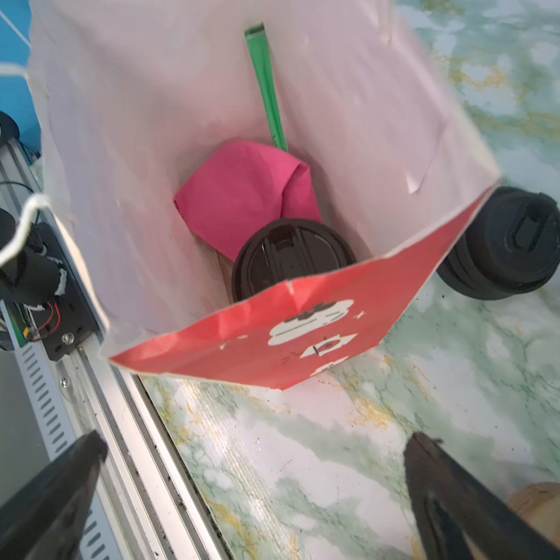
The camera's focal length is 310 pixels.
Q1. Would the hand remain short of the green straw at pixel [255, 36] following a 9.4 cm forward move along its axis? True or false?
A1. true

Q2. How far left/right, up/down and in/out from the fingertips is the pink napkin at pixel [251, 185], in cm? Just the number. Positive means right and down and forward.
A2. 0.5, -2.8, 21.0

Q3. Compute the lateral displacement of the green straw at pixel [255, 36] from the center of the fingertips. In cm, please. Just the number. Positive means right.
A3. 0.6

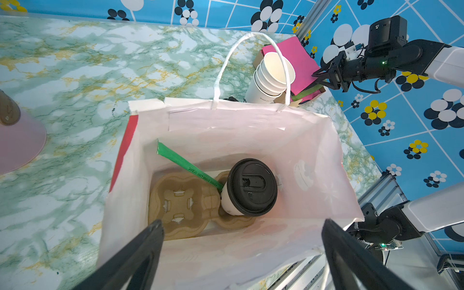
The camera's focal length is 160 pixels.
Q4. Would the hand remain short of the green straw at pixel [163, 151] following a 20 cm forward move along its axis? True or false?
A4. false

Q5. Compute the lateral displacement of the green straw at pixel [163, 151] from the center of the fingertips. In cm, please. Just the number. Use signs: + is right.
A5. -8.5

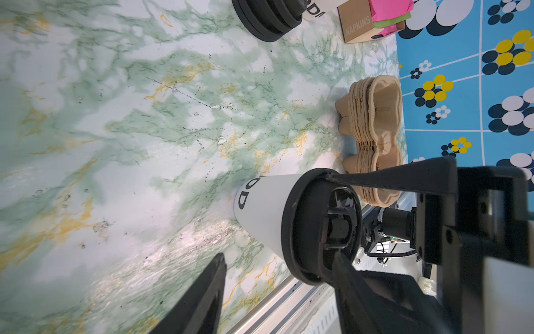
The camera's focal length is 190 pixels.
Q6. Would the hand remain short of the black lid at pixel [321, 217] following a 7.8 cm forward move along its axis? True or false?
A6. false

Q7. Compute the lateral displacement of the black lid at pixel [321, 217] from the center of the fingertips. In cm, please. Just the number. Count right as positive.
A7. 3.1

